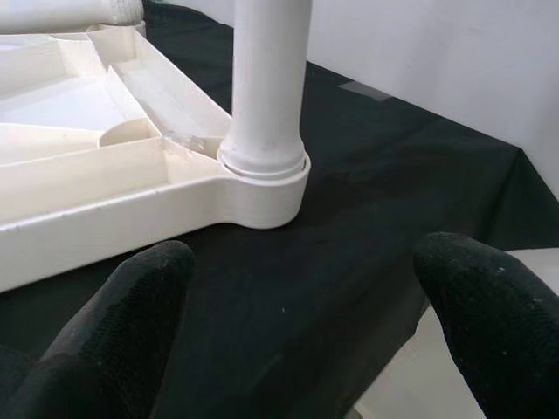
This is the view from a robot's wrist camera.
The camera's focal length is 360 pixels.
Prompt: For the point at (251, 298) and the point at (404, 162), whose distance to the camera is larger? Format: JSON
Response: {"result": "point at (404, 162)"}

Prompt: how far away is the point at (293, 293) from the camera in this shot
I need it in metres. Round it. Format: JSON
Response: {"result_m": 0.18}

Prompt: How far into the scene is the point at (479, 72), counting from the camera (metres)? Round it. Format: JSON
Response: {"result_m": 0.36}

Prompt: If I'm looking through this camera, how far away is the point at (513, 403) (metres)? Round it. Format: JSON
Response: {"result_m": 0.07}

